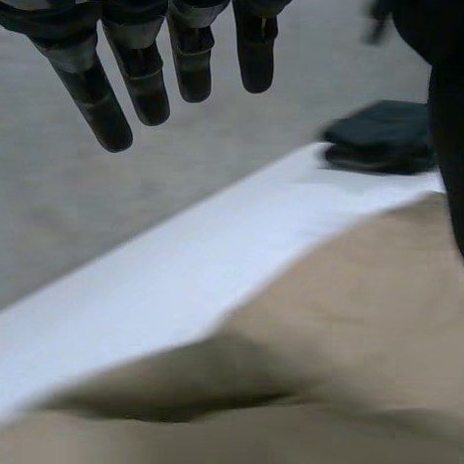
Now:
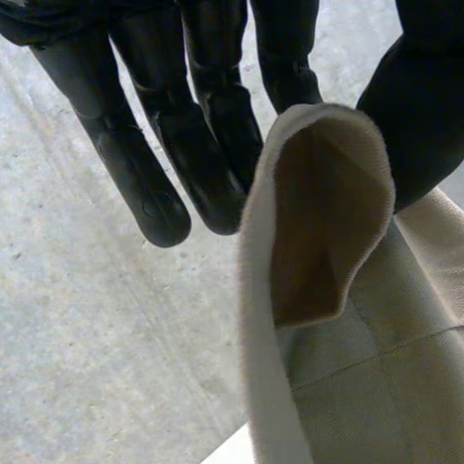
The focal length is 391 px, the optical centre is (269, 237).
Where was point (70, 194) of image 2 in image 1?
out of view
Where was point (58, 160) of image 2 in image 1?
out of view
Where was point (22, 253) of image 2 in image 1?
out of view
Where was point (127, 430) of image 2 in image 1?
out of view
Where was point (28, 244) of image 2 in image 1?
out of view
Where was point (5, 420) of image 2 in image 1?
out of view
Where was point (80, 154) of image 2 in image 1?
out of view
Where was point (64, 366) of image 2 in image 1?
out of view
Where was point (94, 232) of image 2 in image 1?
out of view
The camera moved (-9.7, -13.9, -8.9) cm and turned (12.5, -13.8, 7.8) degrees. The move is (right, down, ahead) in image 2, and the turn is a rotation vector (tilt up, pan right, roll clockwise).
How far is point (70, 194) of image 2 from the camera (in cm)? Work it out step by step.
Match in image 1: out of view, so can't triangulate
Estimated depth: about 69.0 cm
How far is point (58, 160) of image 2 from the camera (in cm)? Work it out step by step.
Match in image 1: out of view, so can't triangulate
Estimated depth: about 68.8 cm
